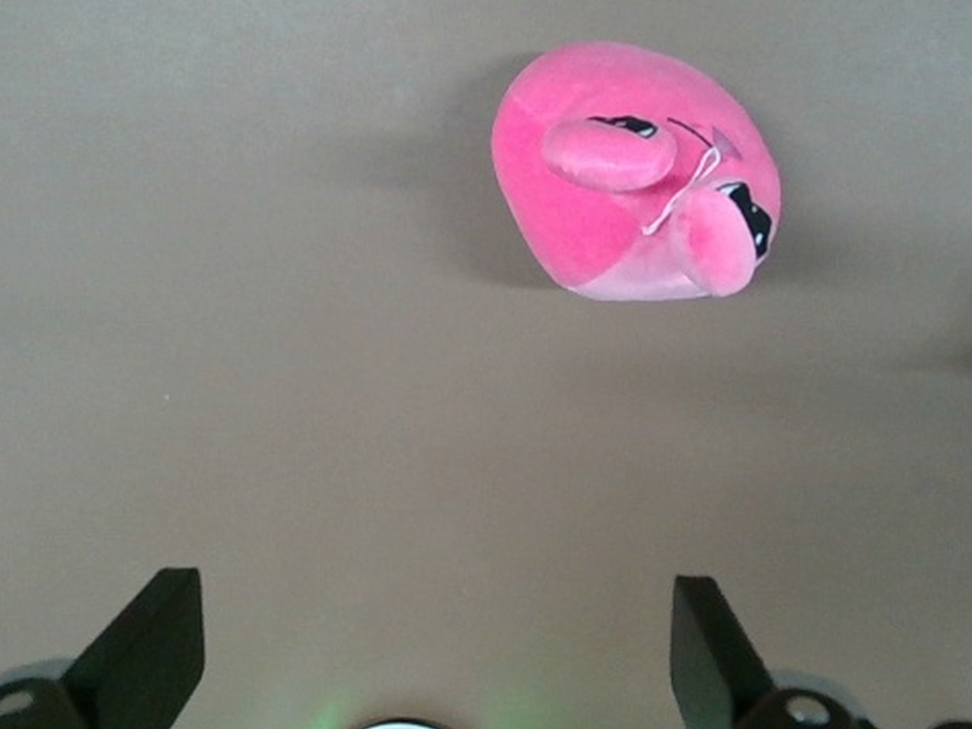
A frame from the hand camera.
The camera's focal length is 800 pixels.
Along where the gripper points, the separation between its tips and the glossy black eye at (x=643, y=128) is 220 mm.
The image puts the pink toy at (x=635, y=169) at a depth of 358 mm.
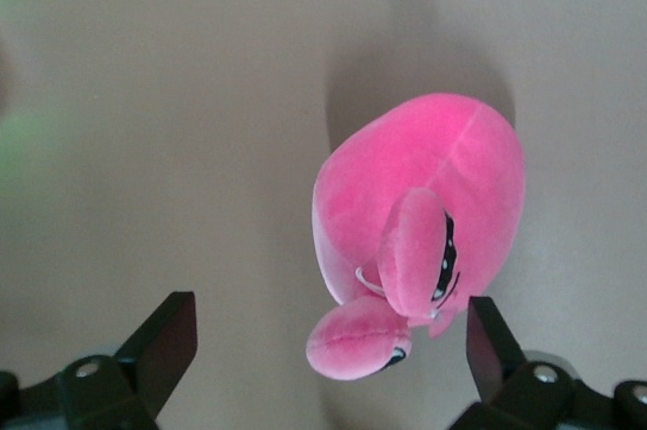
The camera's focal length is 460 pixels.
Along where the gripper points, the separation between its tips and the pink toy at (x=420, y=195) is 62 mm.
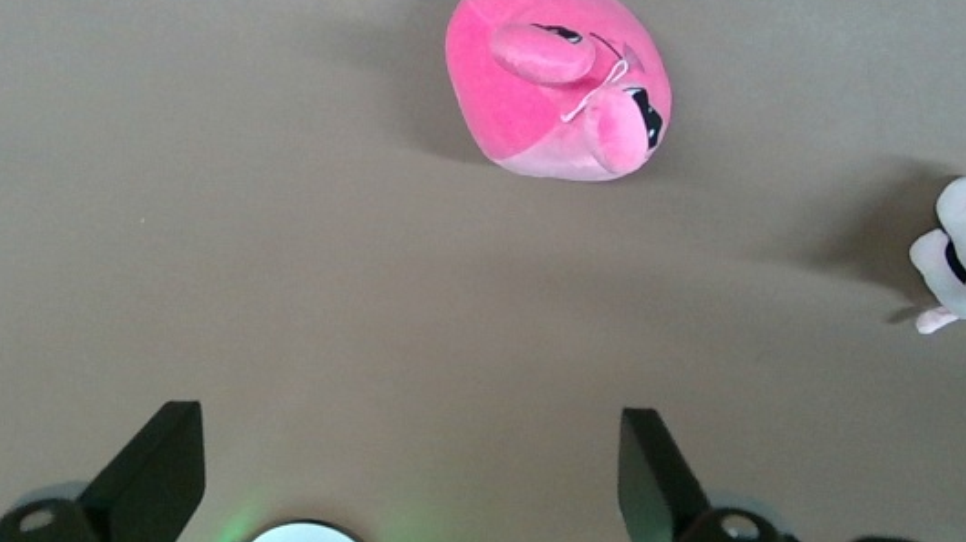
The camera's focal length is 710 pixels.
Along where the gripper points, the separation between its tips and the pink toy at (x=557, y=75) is 254 mm.
